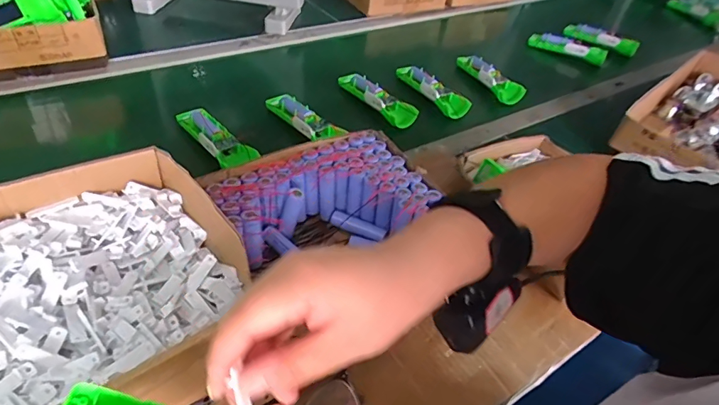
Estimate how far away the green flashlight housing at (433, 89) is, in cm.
80.0
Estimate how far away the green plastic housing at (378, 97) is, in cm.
75.7
